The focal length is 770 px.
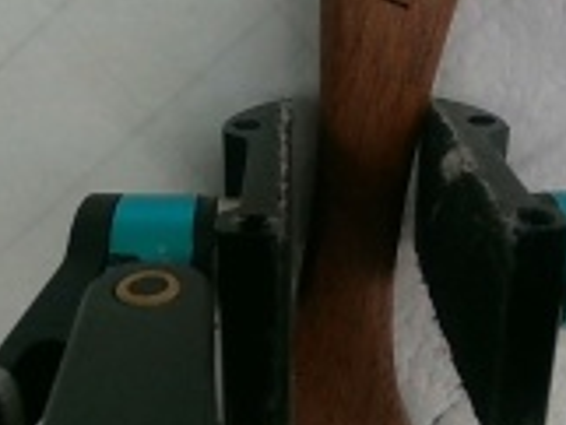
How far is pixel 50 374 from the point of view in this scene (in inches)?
2.75

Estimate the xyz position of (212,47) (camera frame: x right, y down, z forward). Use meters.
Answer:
(-0.010, -0.023, 0.104)

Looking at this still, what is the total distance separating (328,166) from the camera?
3.61 inches

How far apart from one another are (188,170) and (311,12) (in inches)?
1.12

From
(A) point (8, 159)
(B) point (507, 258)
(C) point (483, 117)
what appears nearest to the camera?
(B) point (507, 258)

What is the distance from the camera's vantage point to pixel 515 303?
68mm

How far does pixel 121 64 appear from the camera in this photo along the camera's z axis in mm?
105

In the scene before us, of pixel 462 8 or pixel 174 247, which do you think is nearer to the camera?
pixel 174 247

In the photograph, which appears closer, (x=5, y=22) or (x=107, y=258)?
(x=107, y=258)

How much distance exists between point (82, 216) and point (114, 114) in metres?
0.032

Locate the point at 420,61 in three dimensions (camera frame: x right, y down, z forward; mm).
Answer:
(16, -17, 87)

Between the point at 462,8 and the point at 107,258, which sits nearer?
the point at 107,258

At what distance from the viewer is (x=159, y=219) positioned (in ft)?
0.253

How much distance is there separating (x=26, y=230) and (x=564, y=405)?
0.080 meters

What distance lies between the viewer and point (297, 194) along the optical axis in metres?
0.096

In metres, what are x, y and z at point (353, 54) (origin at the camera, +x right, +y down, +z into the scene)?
(0.008, -0.018, 0.086)

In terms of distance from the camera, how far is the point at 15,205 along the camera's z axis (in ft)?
0.368

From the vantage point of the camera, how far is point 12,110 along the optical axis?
0.353 ft

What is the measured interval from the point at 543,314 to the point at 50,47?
2.89 inches

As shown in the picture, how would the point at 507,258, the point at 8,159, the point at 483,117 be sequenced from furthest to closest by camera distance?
the point at 8,159 > the point at 483,117 > the point at 507,258

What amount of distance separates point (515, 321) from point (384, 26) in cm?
3.5

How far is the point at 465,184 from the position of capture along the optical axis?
77 millimetres
